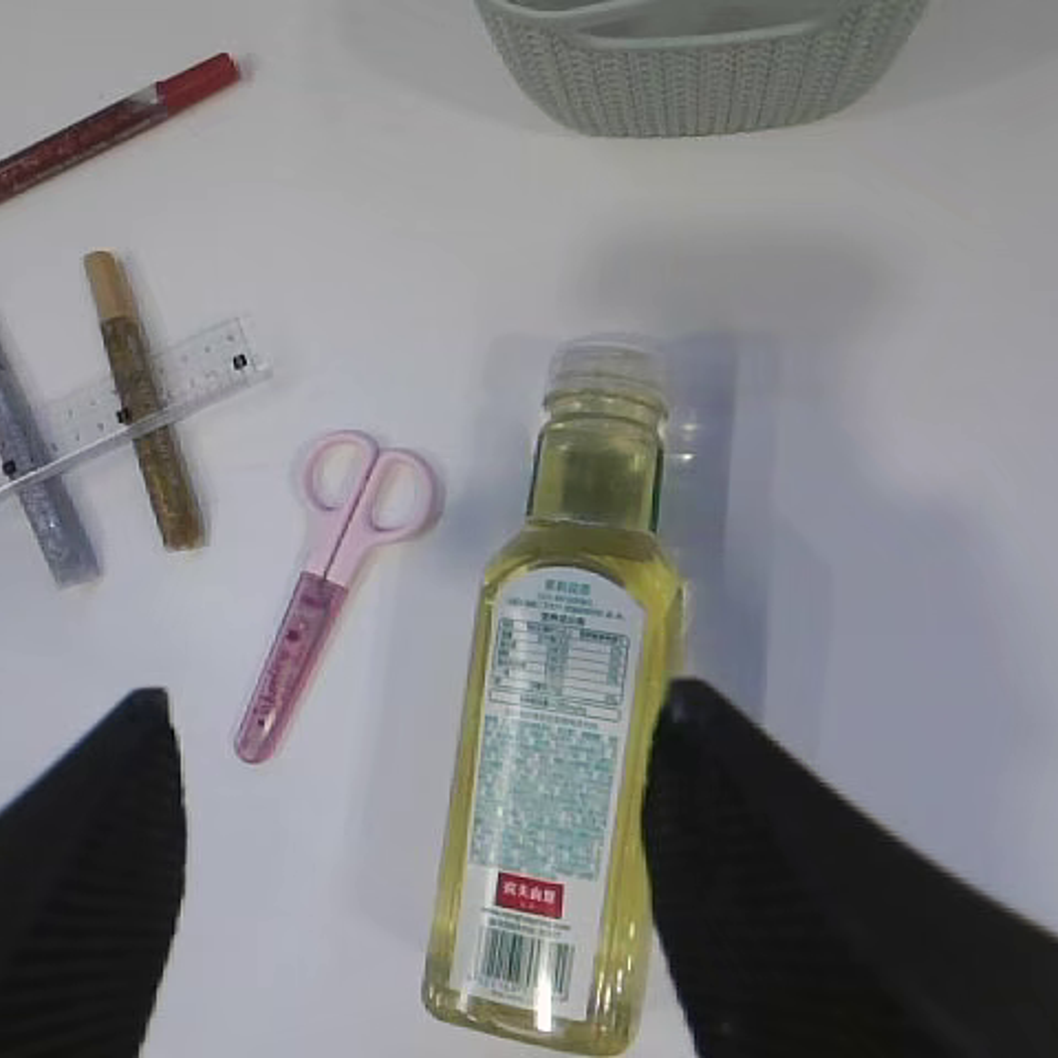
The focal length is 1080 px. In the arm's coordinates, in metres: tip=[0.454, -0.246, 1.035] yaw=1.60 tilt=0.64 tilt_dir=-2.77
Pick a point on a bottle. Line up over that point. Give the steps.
Bottle: at (538, 942)
Where the gripper would land: (561, 692)
Gap right in the picture ≈ -0.008 m
Gap up in the picture ≈ -0.065 m
Picture right, in the arm's axes = (cos(yaw), sin(yaw)) = (cos(1.60), sin(1.60)) = (-0.029, 1.000)
Picture up, in the arm's axes = (-sin(yaw), cos(yaw)) = (-1.000, -0.029)
Move = gap right × picture right + gap up × picture up = -0.008 × (-0.029, 1.000) + (-0.065) × (-1.000, -0.029) = (0.065, -0.006) m
Goal = tip + move = (0.454, -0.246) + (0.065, -0.006) = (0.519, -0.252) m
Distance to move = √(0.065² + (-0.006)²) = 0.065 m
Lined up before the move (within 0.02 m)? 0.065 ≥ 0.02, so no
